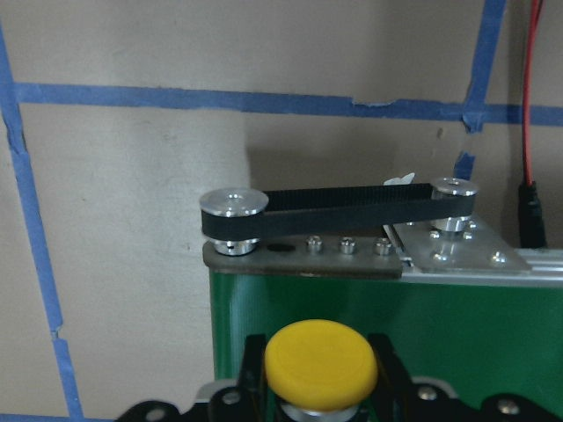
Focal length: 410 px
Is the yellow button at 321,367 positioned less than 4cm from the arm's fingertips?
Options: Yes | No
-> Yes
